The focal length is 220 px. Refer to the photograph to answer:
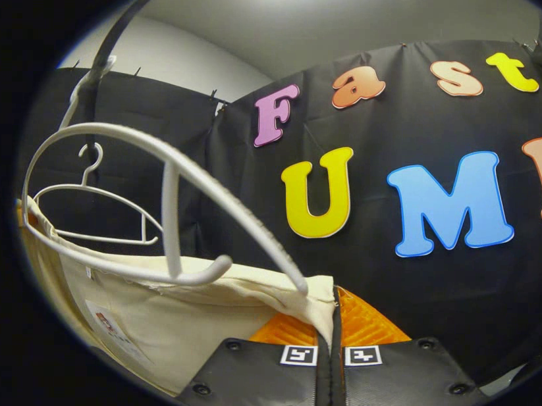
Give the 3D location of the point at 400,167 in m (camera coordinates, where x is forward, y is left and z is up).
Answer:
(0.526, -0.374, 0.121)

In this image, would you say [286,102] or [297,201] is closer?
[297,201]

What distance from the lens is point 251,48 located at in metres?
1.80

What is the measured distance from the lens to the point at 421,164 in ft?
1.57

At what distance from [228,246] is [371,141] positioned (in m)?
0.72

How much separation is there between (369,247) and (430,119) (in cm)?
50.1

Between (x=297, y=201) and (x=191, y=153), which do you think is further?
(x=191, y=153)

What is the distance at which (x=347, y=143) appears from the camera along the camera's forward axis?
66.1 centimetres

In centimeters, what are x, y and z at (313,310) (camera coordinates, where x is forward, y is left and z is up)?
(9.7, -1.8, -6.5)

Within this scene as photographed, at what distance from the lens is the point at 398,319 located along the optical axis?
1.463ft

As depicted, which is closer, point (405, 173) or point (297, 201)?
point (405, 173)

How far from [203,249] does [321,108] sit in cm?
90.8

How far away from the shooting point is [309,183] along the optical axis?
2.387 feet

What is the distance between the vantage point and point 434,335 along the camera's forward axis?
0.36 meters

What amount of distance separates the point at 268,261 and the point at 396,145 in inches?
24.32

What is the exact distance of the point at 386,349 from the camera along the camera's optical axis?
0.186ft

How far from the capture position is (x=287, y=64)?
204.7 cm

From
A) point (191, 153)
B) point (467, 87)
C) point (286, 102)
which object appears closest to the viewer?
point (467, 87)

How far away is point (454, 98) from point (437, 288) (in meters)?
0.69

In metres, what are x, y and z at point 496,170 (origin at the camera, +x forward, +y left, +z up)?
(0.310, -0.588, 0.100)

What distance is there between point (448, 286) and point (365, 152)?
1.776ft

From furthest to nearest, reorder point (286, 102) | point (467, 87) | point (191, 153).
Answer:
point (191, 153)
point (286, 102)
point (467, 87)

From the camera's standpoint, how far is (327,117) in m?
0.74
